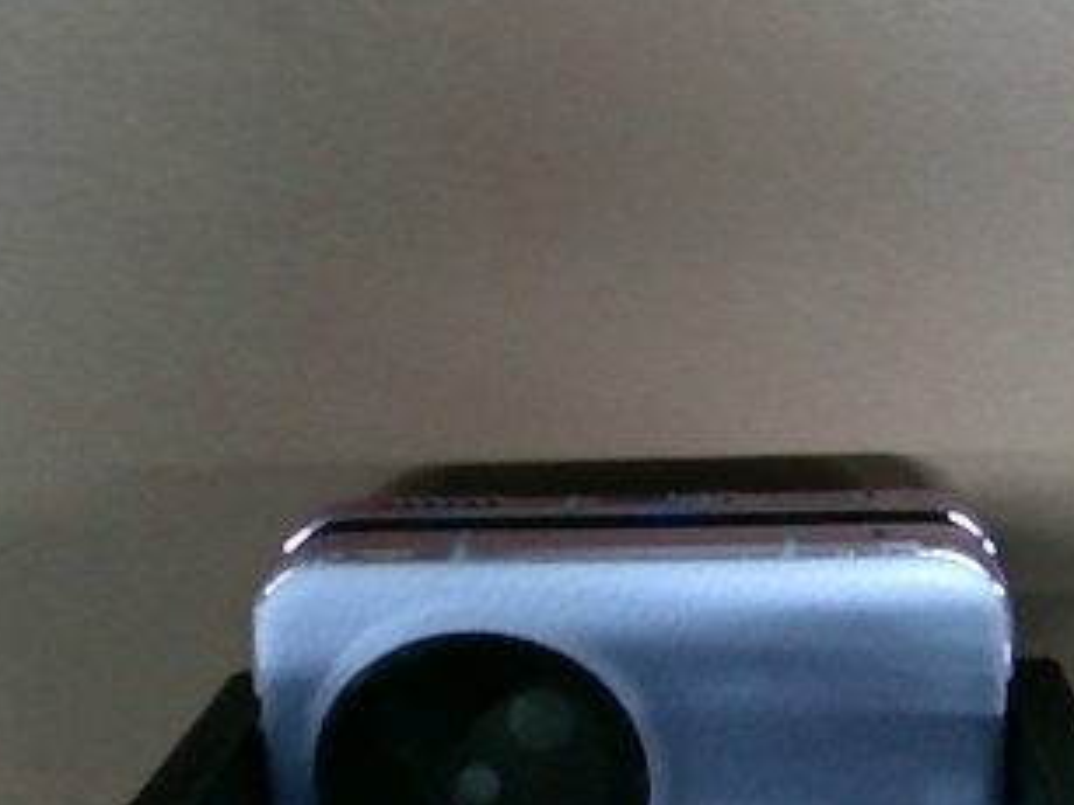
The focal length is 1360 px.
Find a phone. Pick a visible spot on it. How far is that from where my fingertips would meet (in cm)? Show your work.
Where the fingertips would meet: pixel (646, 704), depth ~ 16.4 cm
Phone: pixel (638, 740), depth ~ 12.9 cm
Forward = object depth - fingertip depth = 12.9 - 16.4 = -3.5 cm
Right of the fingertips ~ 0.1 cm
Down from the fingertips ~ -0.9 cm
Total distance = sqrt(forward**2 + right**2 + down**2) = sqrt((-3.5)**2 + 0.1**2 + (-0.9)**2) = 3.6 cm
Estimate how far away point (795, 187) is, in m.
0.138
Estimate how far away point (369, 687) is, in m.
0.128
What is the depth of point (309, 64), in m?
0.133
